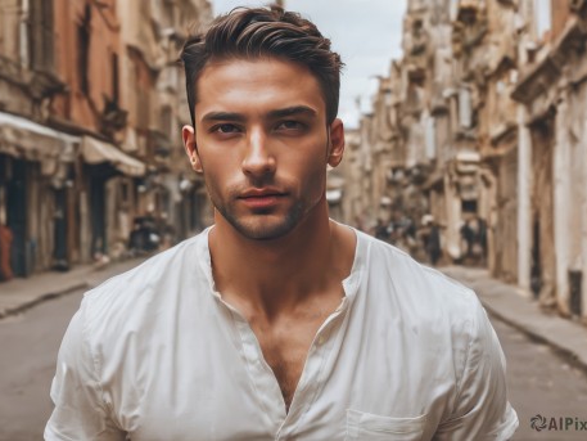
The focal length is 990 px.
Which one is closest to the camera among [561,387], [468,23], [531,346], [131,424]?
[131,424]

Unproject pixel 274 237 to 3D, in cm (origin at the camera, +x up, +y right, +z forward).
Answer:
(-4, -5, 233)

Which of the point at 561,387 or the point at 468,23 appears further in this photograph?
the point at 468,23

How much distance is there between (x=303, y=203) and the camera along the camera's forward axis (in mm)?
2363

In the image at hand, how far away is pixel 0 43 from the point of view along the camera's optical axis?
19759 mm

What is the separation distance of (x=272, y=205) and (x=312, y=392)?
446 millimetres

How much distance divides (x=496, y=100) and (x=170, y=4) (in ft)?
83.3

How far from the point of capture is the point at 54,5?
2449cm

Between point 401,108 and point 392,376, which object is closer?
point 392,376

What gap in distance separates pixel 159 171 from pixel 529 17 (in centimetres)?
2736

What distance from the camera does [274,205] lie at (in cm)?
232

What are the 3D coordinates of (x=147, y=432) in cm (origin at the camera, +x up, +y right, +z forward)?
(-49, -34, 226)

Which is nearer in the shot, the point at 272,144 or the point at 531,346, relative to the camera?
the point at 272,144

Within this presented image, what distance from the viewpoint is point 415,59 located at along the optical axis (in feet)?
166

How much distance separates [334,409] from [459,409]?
330mm

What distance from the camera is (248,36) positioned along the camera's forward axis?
7.63 ft

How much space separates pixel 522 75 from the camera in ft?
62.5

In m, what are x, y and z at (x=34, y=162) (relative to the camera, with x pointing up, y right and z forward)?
(1.38, -6.19, 23.35)

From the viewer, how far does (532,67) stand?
58.2 feet

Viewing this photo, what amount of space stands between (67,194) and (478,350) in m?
25.4

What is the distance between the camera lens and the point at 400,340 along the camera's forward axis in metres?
2.35

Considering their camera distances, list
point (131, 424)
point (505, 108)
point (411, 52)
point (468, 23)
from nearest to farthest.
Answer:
point (131, 424) → point (505, 108) → point (468, 23) → point (411, 52)

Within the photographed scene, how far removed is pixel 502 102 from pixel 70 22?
11.9 meters
